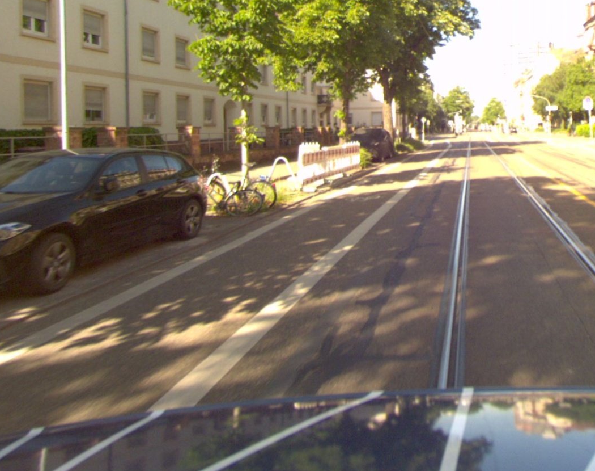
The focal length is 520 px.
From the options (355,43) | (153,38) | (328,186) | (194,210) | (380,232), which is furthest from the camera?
(153,38)

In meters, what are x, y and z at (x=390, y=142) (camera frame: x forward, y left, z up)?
(26.32, -4.74, 4.63)

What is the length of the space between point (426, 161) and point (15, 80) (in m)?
15.7

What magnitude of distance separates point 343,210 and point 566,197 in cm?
484

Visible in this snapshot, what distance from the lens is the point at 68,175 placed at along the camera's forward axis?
7.43m

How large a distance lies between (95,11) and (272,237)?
18123 millimetres

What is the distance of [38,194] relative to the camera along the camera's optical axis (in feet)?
23.2

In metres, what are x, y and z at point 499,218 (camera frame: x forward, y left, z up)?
(8.43, -3.41, 0.19)

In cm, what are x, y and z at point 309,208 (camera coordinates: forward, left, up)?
(1250, -37, 62)

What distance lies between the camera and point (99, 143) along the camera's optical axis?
15202 millimetres

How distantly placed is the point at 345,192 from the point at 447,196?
3.79 m

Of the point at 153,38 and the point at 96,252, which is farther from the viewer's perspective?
the point at 153,38

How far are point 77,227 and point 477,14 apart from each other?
32421 millimetres

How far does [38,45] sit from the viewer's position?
825 inches

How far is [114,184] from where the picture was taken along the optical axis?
24.7 ft

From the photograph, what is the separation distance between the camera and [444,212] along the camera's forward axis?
32.6 ft

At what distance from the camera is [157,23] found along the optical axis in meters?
27.0

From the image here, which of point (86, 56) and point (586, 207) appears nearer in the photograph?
point (586, 207)

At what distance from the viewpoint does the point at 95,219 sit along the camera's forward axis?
7.12 metres

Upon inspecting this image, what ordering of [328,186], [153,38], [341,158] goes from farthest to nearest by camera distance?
1. [153,38]
2. [341,158]
3. [328,186]

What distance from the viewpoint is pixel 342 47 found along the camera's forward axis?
68.7ft

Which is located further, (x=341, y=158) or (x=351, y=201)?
(x=341, y=158)

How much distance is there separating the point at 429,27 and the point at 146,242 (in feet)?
83.6
